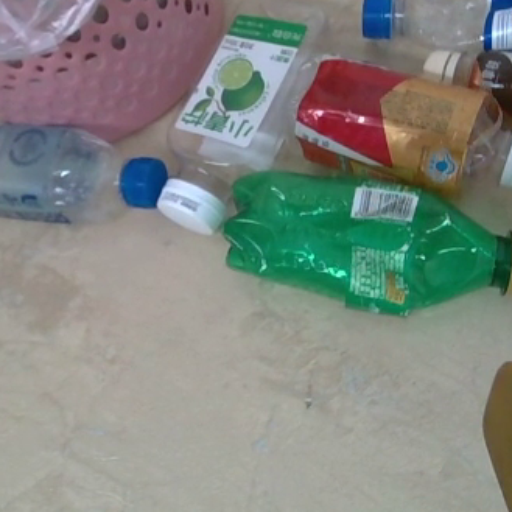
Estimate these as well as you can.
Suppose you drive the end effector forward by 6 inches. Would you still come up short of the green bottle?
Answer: yep
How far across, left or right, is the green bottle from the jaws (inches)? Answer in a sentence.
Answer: The left-right offset of the green bottle with respect to the end effector is 3.6 inches to the right.
